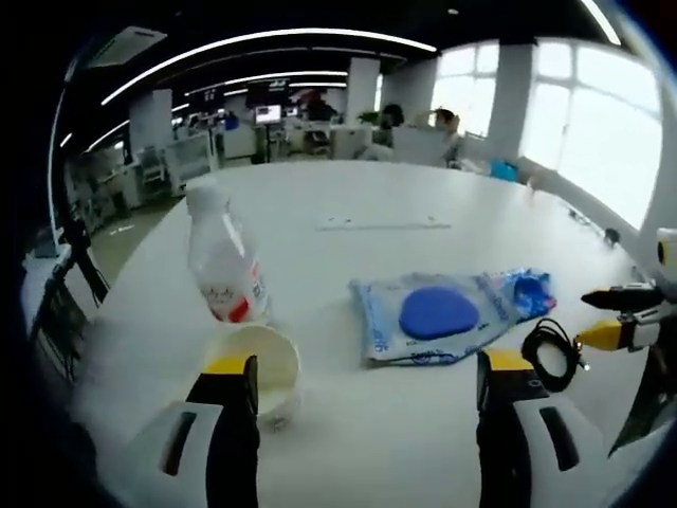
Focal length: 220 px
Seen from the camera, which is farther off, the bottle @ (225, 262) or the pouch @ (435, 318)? The more distant is the pouch.
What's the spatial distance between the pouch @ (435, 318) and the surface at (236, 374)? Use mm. Around 226 mm, point to point.
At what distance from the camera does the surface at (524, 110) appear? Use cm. It's roughly 165.1 cm from the lens.
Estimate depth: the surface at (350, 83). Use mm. Depth: 4000 mm.
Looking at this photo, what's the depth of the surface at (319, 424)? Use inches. Somewhere near 6.2 in.
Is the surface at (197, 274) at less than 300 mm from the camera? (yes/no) yes
